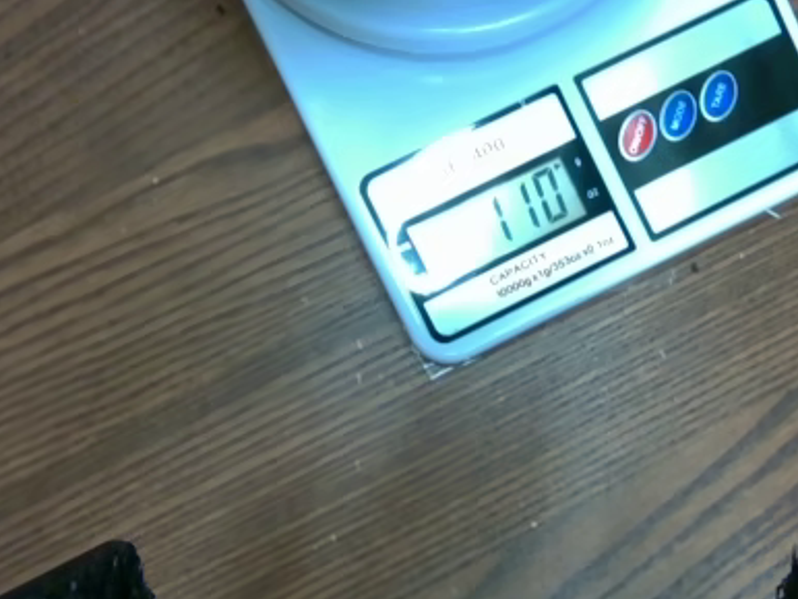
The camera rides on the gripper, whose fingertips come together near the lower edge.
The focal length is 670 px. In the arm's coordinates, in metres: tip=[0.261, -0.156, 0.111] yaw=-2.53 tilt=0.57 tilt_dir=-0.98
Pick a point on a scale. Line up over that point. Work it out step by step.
Scale: pixel (565, 118)
Going straight down, the gripper lands at: (469, 493)
Gap right in the image ~ 0.027 m
Gap up in the image ~ 0.115 m
Image right, in the arm's axes = (cos(yaw), sin(yaw)) = (cos(-2.53), sin(-2.53)) = (-0.819, -0.574)
Image up, in the arm's axes = (-sin(yaw), cos(yaw)) = (0.574, -0.819)
Move = gap right * image right + gap up * image up = 0.027 * (-0.819, -0.574) + 0.115 * (0.574, -0.819) = (0.044, -0.110) m
Goal = tip + move = (0.261, -0.156) + (0.044, -0.110) = (0.305, -0.266) m
Distance to move = sqrt(0.044**2 + (-0.110)**2) = 0.118 m
Already lined up (within 0.02 m)? 0.118 >= 0.02, so no
